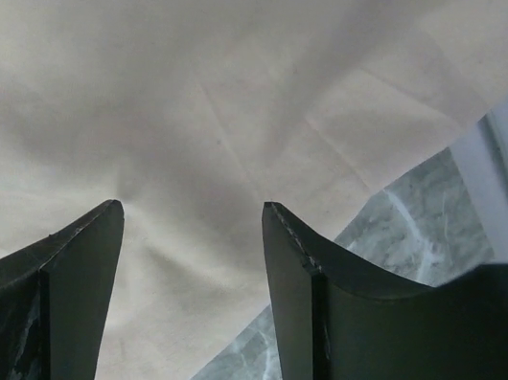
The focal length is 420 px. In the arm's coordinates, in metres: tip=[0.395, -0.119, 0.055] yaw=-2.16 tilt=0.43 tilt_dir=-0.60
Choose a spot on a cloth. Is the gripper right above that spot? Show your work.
Cloth: at (191, 73)
Where the gripper would land: (195, 161)
Error right in the image ≈ -0.002 m
Error up in the image ≈ 0.039 m
Image right, in the arm's axes = (cos(yaw), sin(yaw)) = (cos(-2.16), sin(-2.16)) = (-0.556, -0.831)
Image up, in the arm's axes = (-sin(yaw), cos(yaw)) = (0.831, -0.556)
Move = error right × image right + error up × image up = -0.002 × (-0.556, -0.831) + 0.039 × (0.831, -0.556) = (0.034, -0.020) m
Target = tip + move = (0.395, -0.119) + (0.034, -0.020) = (0.429, -0.139) m
Length of the move = √(0.034² + (-0.020)²) = 0.039 m
Lined up (within 0.02 m)? 0.039 ≥ 0.02, so no
